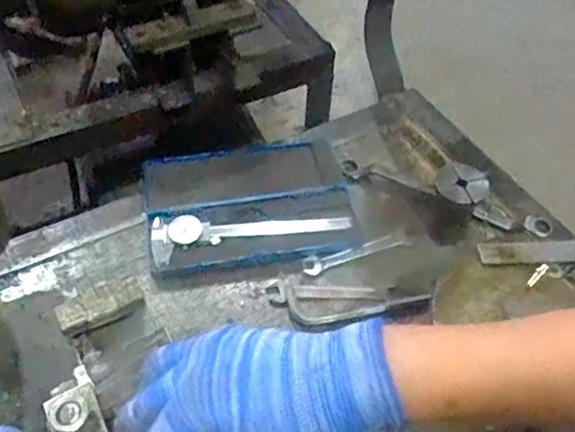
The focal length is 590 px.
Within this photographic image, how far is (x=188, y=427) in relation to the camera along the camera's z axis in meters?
0.28

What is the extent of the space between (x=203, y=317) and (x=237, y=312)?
0.123 ft

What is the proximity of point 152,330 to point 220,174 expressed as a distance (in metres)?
0.36

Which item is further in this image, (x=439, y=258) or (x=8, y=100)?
(x=8, y=100)

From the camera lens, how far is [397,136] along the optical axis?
80.2 cm

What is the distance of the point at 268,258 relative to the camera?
66.2cm

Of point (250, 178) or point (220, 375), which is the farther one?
point (250, 178)

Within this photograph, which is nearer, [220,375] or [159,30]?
[220,375]

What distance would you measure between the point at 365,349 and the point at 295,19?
80.2cm

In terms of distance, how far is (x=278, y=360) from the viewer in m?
0.28

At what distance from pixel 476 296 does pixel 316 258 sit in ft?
0.77

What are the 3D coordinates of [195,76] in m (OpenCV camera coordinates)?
(-0.130, -0.197, 0.836)

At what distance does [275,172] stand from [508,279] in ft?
1.19

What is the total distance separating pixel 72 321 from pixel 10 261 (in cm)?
33.4

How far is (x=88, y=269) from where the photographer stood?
665 millimetres

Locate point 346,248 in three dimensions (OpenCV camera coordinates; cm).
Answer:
(6.9, 3.7, 68.5)

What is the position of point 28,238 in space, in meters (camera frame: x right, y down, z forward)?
(-0.305, 0.026, 0.695)

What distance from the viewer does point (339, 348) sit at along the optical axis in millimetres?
287

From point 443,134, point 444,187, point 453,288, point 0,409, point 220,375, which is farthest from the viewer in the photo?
point 443,134

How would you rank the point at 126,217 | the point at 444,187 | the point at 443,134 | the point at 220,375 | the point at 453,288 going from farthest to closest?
the point at 443,134, the point at 126,217, the point at 444,187, the point at 453,288, the point at 220,375

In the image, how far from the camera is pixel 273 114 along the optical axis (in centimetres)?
199.4

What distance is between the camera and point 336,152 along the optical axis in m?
0.79

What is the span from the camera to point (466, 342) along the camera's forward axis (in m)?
0.29
